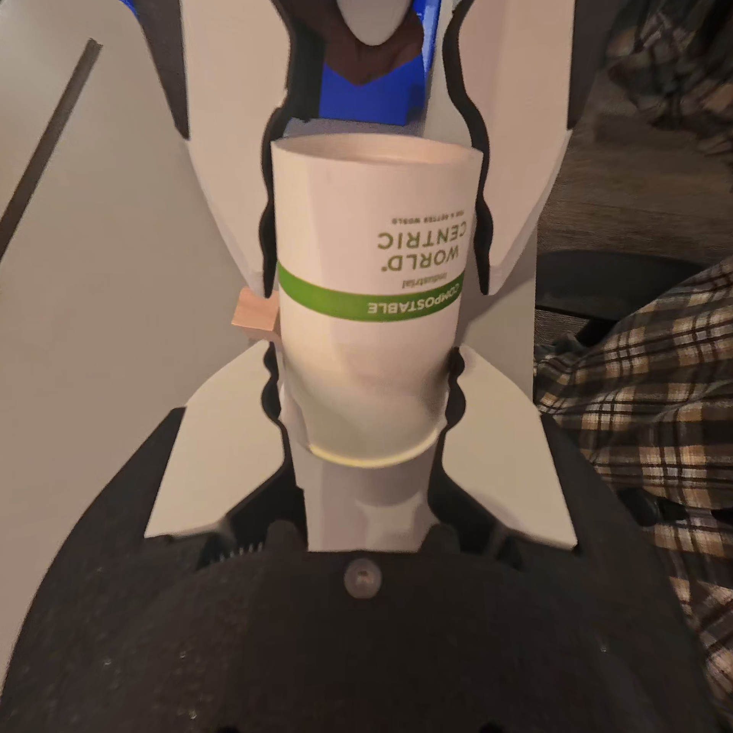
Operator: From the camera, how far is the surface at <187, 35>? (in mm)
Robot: 76
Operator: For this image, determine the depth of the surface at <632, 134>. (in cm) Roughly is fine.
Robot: 126
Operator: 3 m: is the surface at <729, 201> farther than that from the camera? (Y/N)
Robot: N
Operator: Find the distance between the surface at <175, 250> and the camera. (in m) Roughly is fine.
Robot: 0.34
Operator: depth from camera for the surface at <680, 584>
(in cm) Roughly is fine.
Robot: 25
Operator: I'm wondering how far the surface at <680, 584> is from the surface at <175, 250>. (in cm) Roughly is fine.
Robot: 56
